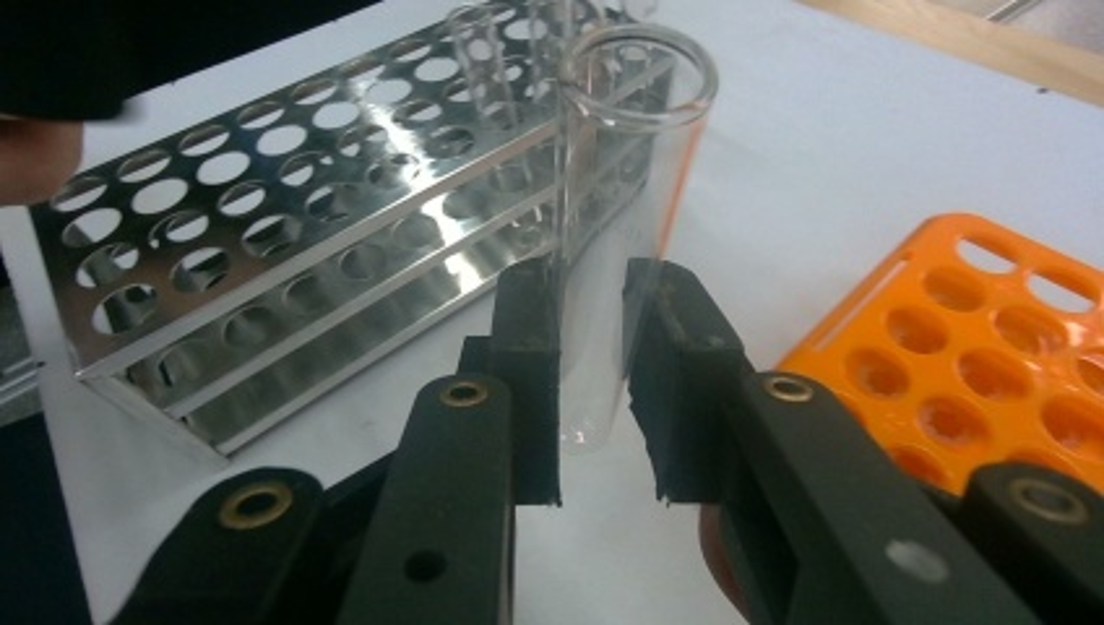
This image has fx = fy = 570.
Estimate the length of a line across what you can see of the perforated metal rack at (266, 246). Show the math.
Actual span: about 11.8 cm
Opposite edges: (260, 100), (371, 361)
Span in pixels = sqrt((371 - 260)^2 + (361 - 100)^2) = 284 px
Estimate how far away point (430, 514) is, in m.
0.055
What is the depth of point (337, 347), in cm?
22.0
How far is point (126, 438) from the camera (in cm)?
22.4
